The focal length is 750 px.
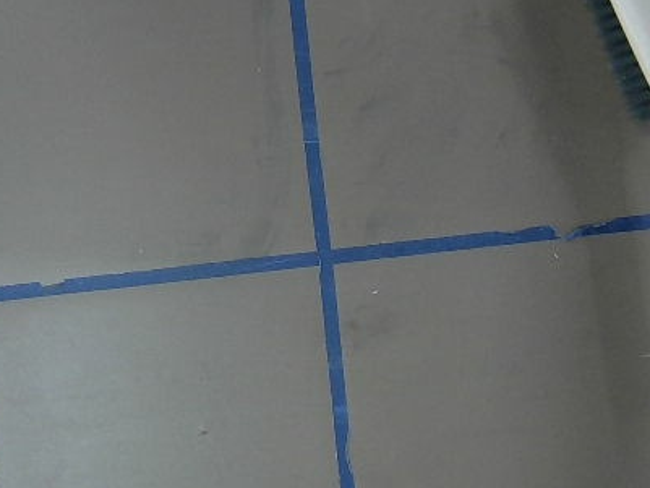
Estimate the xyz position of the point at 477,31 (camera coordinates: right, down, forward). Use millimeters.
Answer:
(99, -138, 494)

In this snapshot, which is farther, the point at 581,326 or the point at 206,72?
the point at 581,326

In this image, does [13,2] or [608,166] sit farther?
[608,166]

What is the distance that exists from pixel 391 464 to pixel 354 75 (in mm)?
263

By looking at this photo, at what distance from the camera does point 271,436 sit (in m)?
0.508

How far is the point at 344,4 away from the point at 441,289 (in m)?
0.198

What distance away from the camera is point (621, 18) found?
1.515ft

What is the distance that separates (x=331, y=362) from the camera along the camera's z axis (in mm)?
507

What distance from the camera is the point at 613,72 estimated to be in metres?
0.502

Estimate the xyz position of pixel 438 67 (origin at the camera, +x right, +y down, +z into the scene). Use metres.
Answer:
(0.074, -0.115, 0.495)

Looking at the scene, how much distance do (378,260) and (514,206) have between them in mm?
97

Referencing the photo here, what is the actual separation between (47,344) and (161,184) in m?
0.133

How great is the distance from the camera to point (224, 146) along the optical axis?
489 mm

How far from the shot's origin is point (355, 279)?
503 mm

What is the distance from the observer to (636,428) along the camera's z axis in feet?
1.721

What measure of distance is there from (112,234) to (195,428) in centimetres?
14.3

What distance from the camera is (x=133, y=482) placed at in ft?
1.655

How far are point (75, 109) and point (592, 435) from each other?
41.0cm

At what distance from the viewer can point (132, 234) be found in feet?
1.606

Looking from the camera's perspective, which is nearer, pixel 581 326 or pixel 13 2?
pixel 13 2

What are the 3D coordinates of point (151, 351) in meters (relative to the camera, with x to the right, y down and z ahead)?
(-0.117, 0.072, 0.497)
